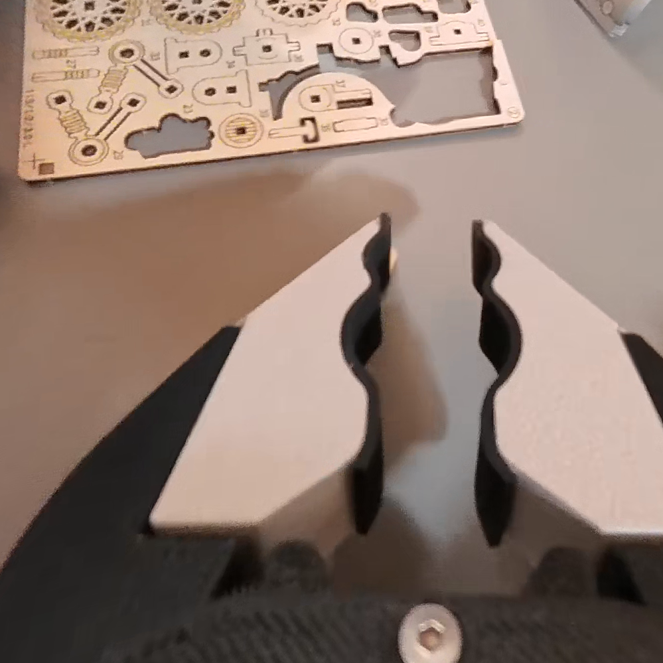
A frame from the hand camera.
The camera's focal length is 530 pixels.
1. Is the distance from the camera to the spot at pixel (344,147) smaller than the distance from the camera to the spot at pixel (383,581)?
no
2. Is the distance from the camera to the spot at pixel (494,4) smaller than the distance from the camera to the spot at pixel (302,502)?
no
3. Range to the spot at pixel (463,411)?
~155 millimetres
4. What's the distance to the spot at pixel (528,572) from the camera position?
~143 millimetres
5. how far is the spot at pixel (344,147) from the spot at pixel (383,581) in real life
~133 millimetres
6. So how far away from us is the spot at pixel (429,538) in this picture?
~148 millimetres
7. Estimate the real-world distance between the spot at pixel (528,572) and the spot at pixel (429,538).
~28 millimetres
